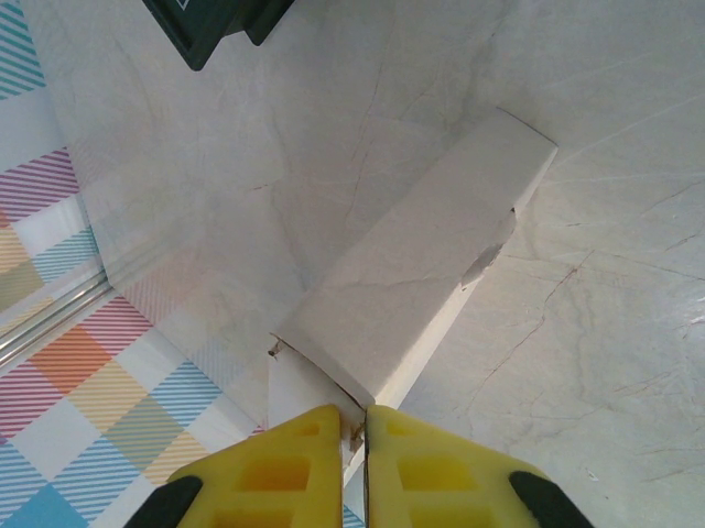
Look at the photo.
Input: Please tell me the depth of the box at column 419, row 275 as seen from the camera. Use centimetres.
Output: 11.0
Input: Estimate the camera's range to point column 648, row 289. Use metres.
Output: 0.172
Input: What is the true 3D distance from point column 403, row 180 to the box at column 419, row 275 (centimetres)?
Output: 11.5
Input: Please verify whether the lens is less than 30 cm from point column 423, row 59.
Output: Yes
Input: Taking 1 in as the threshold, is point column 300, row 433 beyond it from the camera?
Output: Yes
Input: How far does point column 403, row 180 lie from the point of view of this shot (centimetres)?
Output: 21.5
